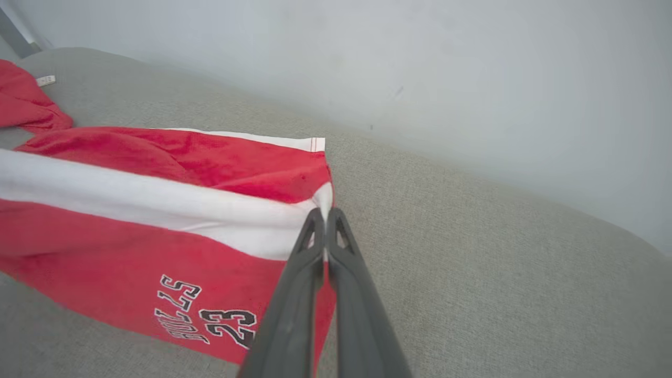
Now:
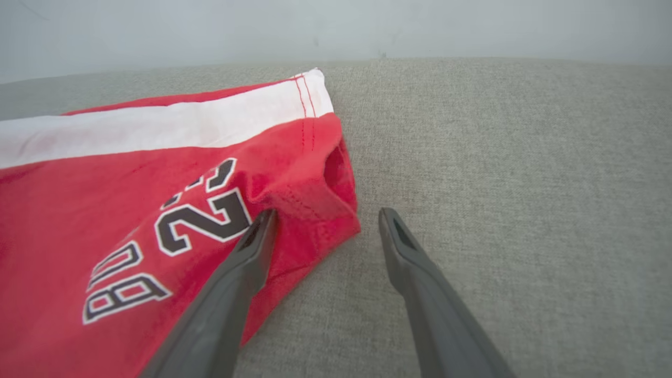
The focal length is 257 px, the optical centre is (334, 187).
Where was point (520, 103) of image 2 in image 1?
[416, 188]
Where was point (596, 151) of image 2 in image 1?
[437, 220]
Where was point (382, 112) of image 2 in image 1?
[350, 171]
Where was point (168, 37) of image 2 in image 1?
[228, 59]
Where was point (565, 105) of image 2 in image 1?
[437, 196]
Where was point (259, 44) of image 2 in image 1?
[291, 89]
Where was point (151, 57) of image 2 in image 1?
[208, 65]
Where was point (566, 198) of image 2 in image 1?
[412, 235]
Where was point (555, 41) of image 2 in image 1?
[473, 154]
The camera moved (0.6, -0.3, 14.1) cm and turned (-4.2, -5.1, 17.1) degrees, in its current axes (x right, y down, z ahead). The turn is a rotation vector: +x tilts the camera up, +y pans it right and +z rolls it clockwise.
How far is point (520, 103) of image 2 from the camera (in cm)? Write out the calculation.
Match in image 1: (416, 188)
Lens distortion: small
Without the rotation = (416, 188) rotated by (4.2, 5.1, -17.1) degrees = (436, 141)
Parallax in x = 436 − 520 = -84 px
Pixels from centre = 436 − 334 = 102 px
Depth = (focal length × move right − pixels from centre × move ahead) ÷ parallax = (257 × 0.6 − 102 × 14.1) ÷ (-84) = (154.2 − 1438.2) ÷ (-84) = -1284 ÷ (-84) = 15.3 cm
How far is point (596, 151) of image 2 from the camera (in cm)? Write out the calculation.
Match in image 1: (437, 220)
Lens distortion: too large to triangulate
Depth by eye ≈ 12.2 cm
